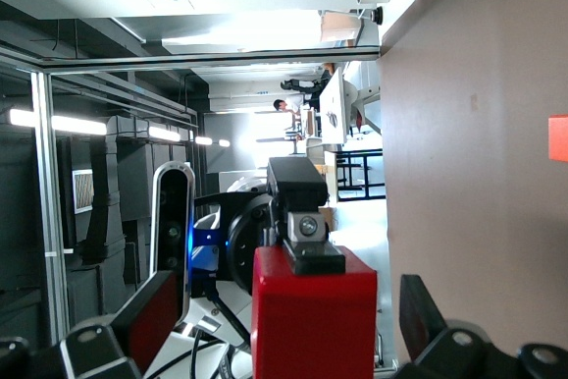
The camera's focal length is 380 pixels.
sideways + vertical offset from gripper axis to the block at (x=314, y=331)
right: 0.010 m, down: 0.012 m
